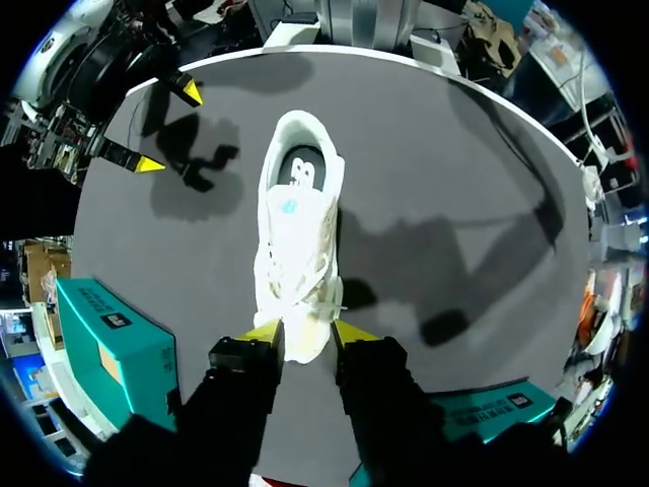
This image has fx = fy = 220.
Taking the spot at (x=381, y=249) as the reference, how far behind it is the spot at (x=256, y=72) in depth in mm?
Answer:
47 millimetres.
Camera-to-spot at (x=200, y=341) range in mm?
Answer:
298 millimetres.
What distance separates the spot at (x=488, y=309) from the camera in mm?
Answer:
257 millimetres.
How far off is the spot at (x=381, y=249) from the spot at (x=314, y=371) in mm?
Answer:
204 millimetres.
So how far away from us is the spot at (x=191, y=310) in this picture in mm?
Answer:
303 millimetres.
